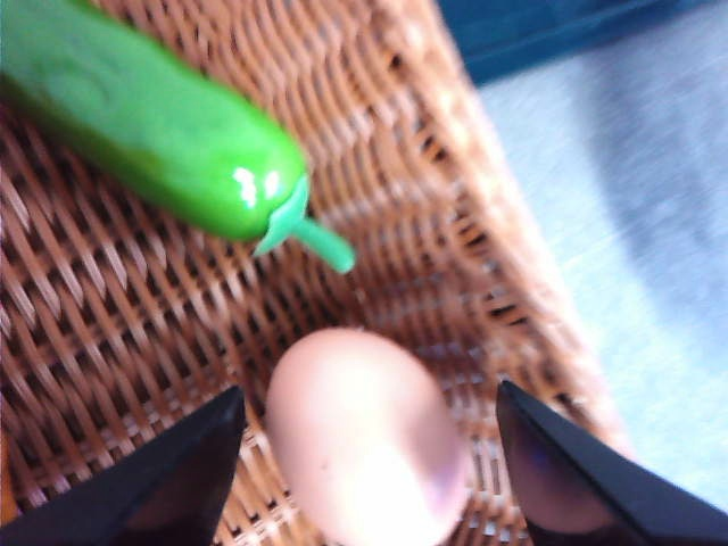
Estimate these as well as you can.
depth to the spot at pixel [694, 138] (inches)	9.5
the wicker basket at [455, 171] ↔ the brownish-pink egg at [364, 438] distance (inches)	2.5
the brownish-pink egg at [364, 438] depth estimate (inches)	4.5
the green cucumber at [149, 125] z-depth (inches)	4.2
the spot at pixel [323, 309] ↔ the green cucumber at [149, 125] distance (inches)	2.7
